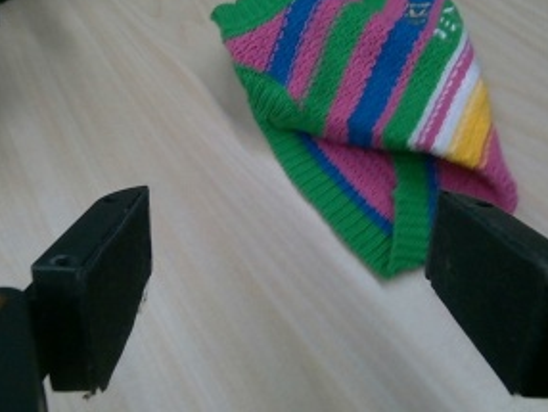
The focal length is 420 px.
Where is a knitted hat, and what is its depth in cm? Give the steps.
Pixel: (345, 41)
Edges: (271, 146), (474, 61)
Apparent size = sqrt((474 - 271)**2 + (146 - 61)**2) = 220 px
True size ~ 11.5 cm
Depth = focal length * true size / apparent size = 420 * 11.5 / 220 = 22.0 cm
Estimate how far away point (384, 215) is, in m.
0.21
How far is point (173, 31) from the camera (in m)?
0.30
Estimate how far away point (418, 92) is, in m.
0.21
